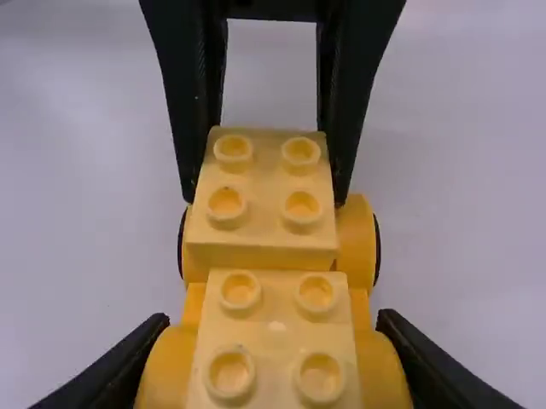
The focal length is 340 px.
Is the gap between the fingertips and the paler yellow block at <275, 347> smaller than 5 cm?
Yep

